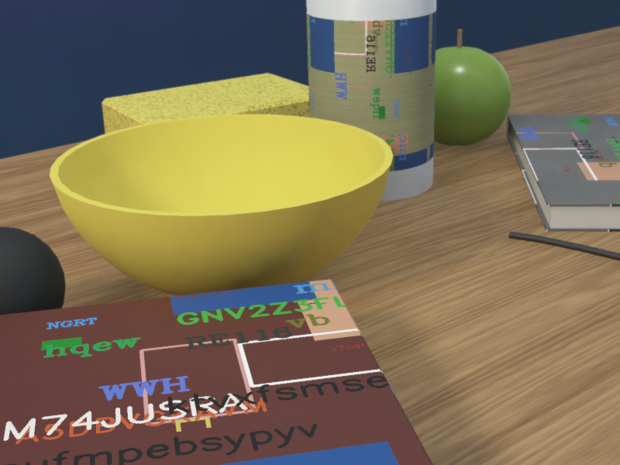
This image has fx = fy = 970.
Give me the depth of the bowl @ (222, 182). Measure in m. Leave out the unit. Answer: 0.442
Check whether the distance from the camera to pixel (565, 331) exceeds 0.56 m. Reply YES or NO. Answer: NO.
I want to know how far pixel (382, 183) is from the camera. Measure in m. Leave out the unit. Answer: 0.363
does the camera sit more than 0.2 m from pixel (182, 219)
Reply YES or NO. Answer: YES.
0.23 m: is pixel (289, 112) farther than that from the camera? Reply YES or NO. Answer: YES.
